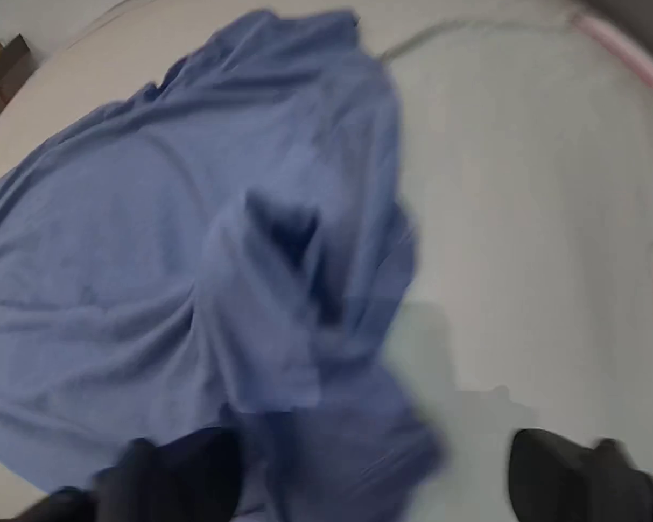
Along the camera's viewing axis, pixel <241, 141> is 0.28 metres out.
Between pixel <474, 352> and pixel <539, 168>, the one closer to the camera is pixel <474, 352>.
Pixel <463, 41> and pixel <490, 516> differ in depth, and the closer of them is pixel <490, 516>.
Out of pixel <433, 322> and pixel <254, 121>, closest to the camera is pixel <433, 322>.
